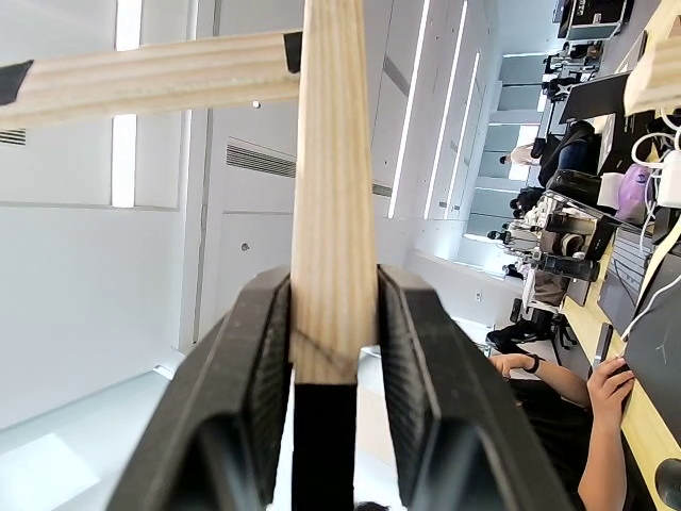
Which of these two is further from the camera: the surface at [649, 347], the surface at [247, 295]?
surface at [649, 347]
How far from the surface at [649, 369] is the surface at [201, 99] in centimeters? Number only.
78.4
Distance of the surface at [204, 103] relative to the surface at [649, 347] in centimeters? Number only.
79.2
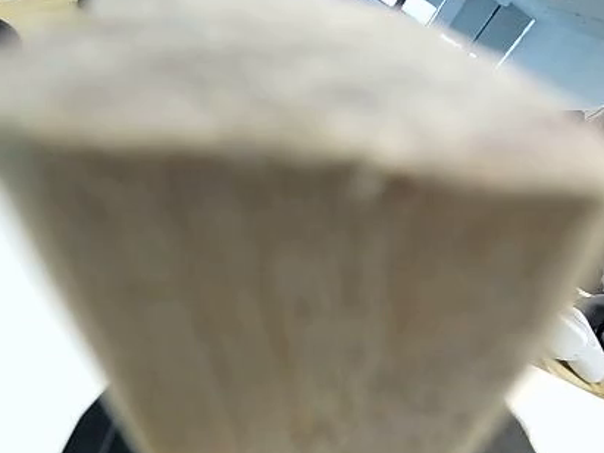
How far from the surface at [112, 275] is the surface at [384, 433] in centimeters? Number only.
3.3
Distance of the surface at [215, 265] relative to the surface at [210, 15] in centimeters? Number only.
2.6
